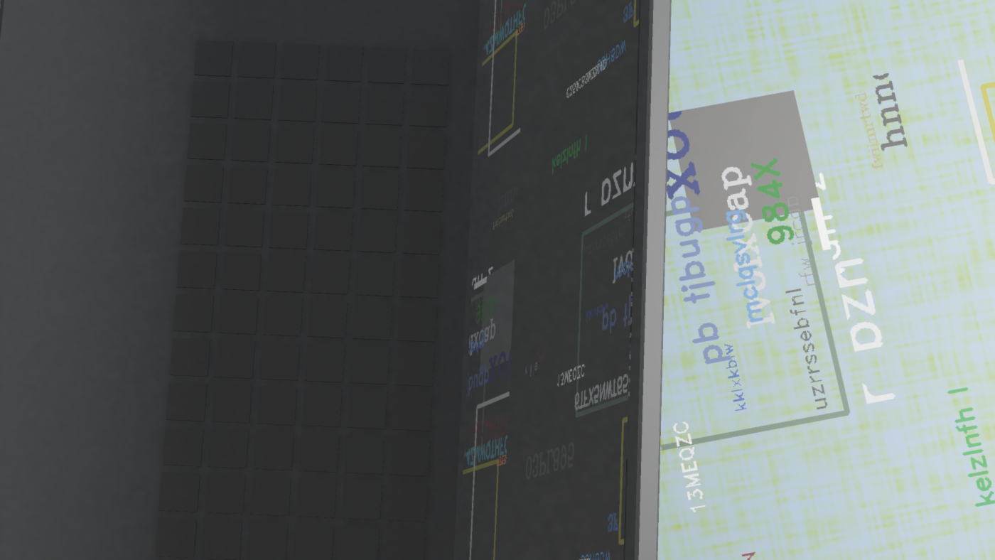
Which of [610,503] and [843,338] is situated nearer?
[610,503]

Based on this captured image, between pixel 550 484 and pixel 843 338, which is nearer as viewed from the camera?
pixel 550 484

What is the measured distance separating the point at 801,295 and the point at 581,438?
0.199m

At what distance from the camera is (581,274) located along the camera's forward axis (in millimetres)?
681

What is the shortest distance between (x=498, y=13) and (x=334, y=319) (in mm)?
147

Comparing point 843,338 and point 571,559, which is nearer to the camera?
point 571,559

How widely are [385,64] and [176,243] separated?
0.120 meters

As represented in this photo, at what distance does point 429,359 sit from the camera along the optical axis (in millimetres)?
808

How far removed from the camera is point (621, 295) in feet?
2.105

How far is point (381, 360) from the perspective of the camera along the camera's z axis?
807 mm

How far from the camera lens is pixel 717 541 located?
80.4 cm

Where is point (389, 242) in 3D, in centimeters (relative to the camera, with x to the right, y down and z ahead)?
(-4.6, -1.6, 81.8)

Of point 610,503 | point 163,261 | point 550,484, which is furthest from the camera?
point 163,261

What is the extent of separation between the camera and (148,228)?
2.692ft

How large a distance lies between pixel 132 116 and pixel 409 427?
18.3 cm

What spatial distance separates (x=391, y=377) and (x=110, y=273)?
0.129 metres

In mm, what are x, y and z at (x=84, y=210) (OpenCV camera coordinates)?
(-178, -30, 822)

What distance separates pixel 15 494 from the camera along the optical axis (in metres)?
0.796

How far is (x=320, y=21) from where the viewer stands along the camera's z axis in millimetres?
841

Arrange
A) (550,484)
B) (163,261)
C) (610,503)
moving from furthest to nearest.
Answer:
1. (163,261)
2. (550,484)
3. (610,503)

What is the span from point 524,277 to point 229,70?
0.599 ft

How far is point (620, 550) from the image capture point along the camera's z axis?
0.618 meters

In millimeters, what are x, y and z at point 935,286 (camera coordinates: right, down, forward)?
(190, 3, 828)
